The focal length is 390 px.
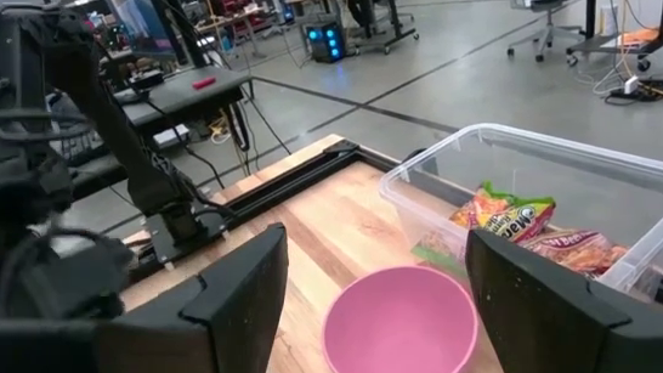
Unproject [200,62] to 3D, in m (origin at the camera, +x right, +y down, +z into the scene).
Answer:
(-0.505, -0.481, 1.533)

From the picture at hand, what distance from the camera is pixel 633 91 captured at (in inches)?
97.46

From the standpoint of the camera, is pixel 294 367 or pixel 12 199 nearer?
pixel 12 199

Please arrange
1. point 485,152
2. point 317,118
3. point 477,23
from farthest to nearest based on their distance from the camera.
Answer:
point 477,23, point 317,118, point 485,152

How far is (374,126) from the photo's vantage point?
10.365 ft

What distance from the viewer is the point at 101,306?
0.921ft

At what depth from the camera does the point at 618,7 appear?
3066 mm

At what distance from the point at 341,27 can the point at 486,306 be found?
17.936 ft

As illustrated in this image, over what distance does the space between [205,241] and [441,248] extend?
17.68 inches

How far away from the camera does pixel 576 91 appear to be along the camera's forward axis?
2756mm

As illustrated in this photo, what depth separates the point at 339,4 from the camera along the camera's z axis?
5376 mm

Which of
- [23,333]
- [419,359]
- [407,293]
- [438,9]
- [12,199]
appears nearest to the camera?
[23,333]

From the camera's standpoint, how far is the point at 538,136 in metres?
0.45

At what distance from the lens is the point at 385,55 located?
4846 mm

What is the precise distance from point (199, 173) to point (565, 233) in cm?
321.5

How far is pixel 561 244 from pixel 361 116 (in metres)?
3.13

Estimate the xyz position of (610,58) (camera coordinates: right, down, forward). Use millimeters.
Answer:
(2224, -1017, 3042)

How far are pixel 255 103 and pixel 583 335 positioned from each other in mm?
4675

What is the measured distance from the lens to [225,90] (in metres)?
1.18

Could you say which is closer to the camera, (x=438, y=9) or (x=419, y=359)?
(x=419, y=359)

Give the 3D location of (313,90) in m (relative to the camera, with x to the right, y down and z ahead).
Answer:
(-0.194, -1.076, 4.419)

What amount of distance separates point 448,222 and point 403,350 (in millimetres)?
153

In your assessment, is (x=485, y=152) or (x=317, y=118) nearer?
(x=485, y=152)
